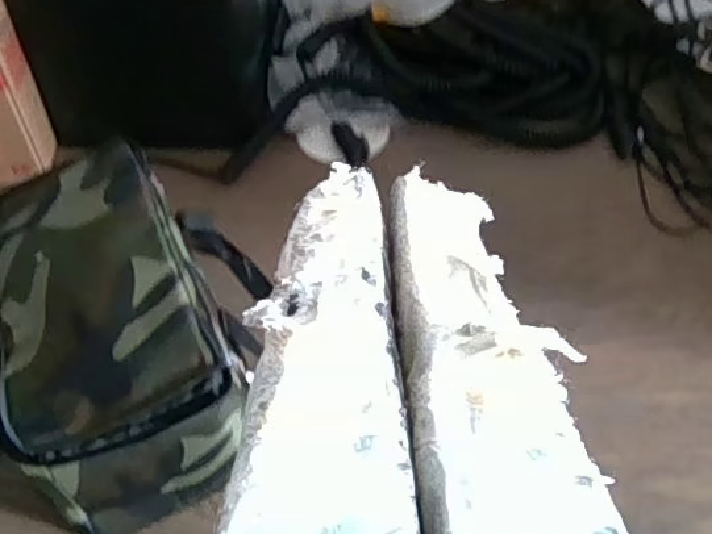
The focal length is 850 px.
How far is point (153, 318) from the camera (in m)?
0.72
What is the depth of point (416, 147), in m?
1.06
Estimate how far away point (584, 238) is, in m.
0.95
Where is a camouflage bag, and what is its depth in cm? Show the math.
Pixel: (90, 336)
Edges: (45, 495), (155, 179)
Size in the image = sqrt((155 - 45)^2 + (495 - 179)^2) = 335 px
Physical size ≈ 30.4 cm
Distance = focal length * physical size / size in the image = 850 * 30.4 / 335 = 77.1 cm
